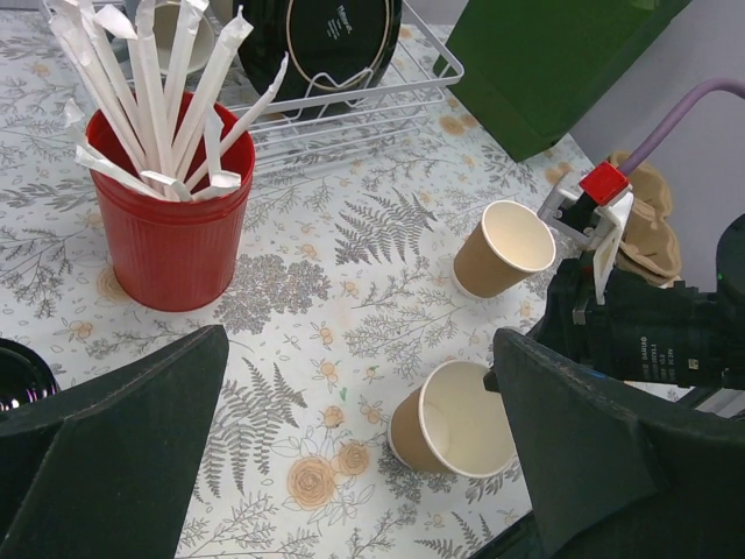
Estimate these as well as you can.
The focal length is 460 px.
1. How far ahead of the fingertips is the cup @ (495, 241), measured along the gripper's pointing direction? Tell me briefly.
Close to 273 millimetres.
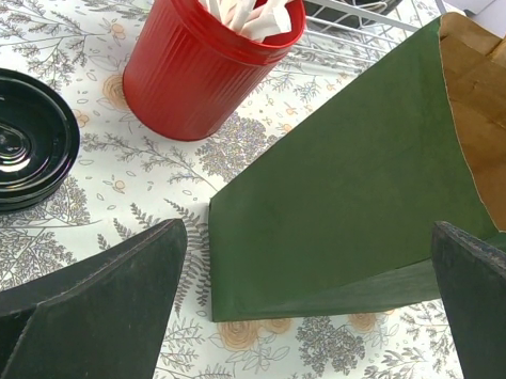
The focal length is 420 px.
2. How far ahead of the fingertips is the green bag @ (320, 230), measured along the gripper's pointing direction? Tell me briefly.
Close to 56 millimetres.
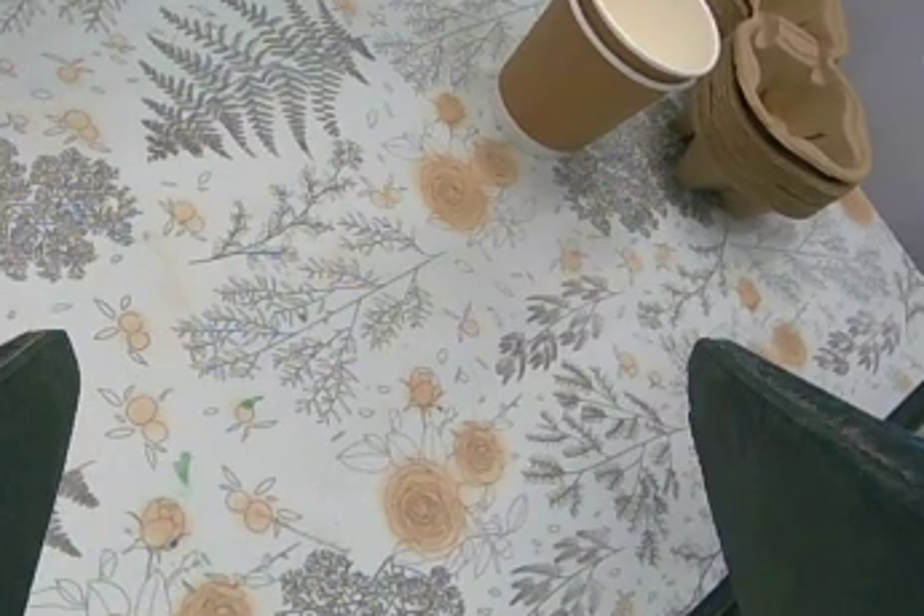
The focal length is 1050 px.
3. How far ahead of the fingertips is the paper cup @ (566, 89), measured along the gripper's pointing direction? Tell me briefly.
Close to 325 millimetres.
